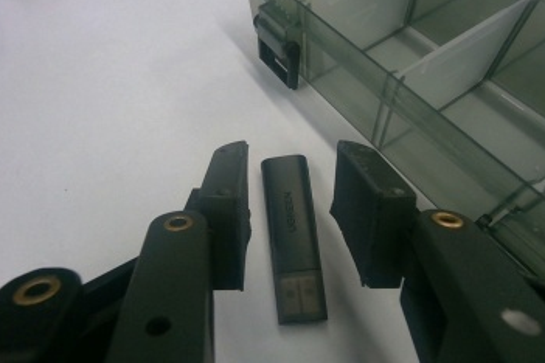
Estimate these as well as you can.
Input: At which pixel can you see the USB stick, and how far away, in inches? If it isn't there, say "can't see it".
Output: <294, 239>, 4.6 inches
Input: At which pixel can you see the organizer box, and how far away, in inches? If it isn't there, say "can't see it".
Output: <437, 90>, 5.0 inches
